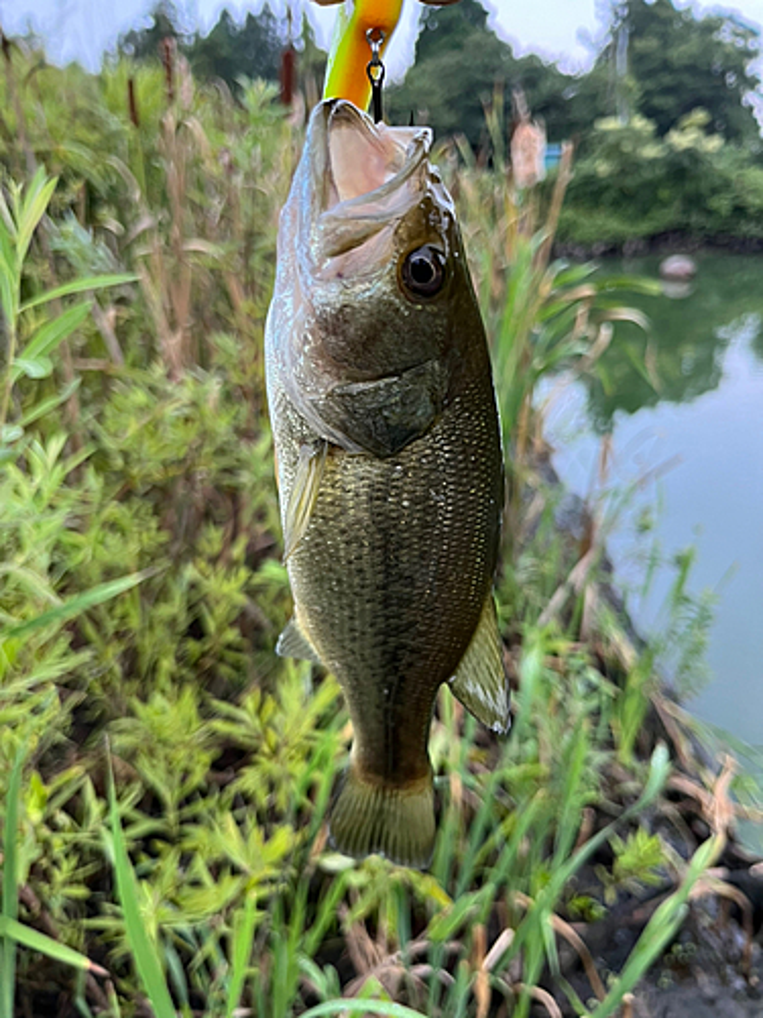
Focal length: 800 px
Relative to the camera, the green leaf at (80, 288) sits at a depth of 550 millimeters.
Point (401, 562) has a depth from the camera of 535 millimeters.
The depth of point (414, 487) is 518 millimeters.
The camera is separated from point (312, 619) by 569 millimeters.
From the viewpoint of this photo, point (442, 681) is 569 millimeters away.
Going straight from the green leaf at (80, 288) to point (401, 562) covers 288 millimeters.
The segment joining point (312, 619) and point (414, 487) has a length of 126 millimeters.
